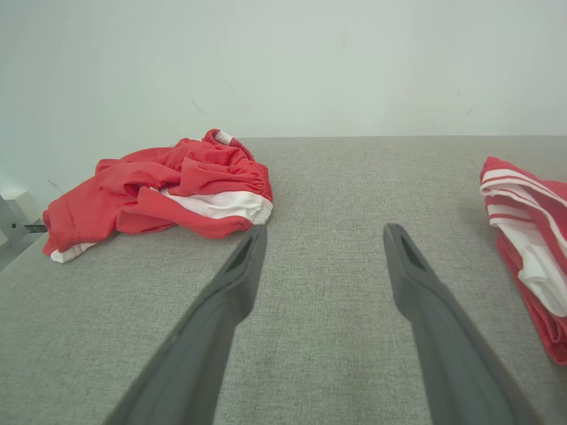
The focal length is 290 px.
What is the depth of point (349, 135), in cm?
62.7
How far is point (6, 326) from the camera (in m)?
0.209
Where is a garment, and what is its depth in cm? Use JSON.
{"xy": [194, 185], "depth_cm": 24.0}
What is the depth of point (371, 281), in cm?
21.5
